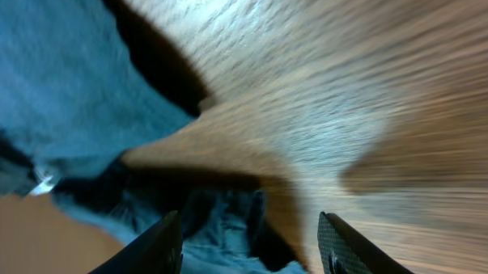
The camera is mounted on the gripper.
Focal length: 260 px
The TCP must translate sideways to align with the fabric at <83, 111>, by 9.2 centimeters left.
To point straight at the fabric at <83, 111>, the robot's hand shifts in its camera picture up.
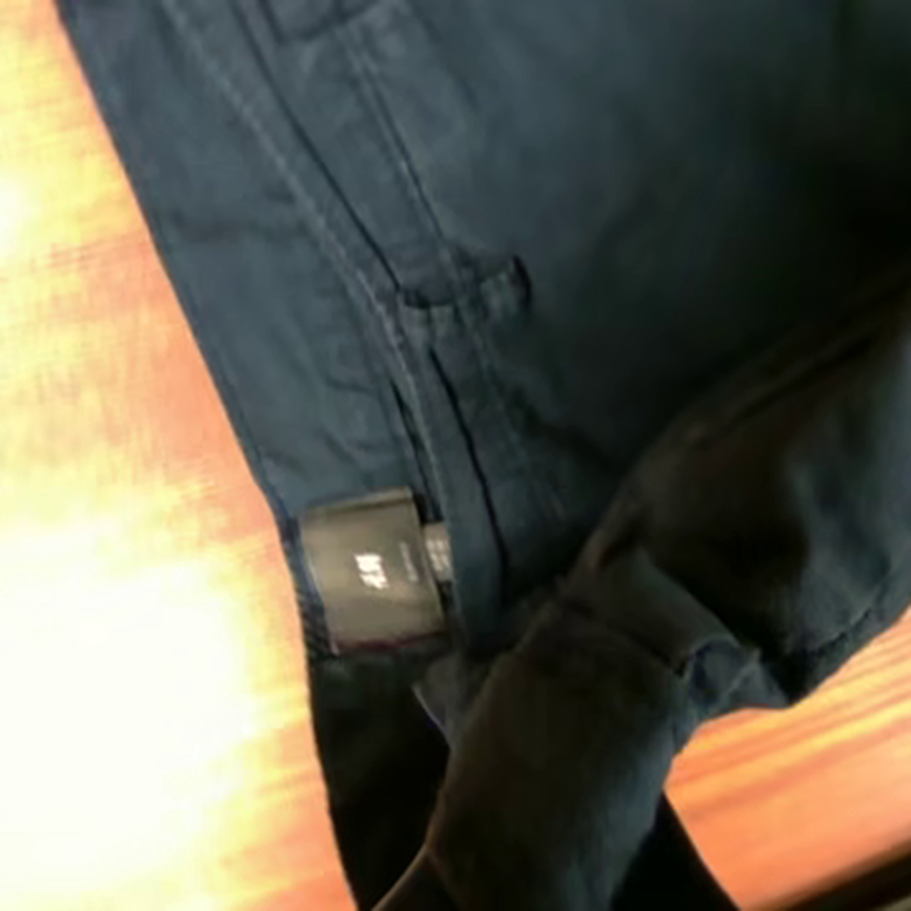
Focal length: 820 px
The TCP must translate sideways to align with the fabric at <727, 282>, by 4.5 centimeters right.
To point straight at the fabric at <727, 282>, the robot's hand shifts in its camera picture up.
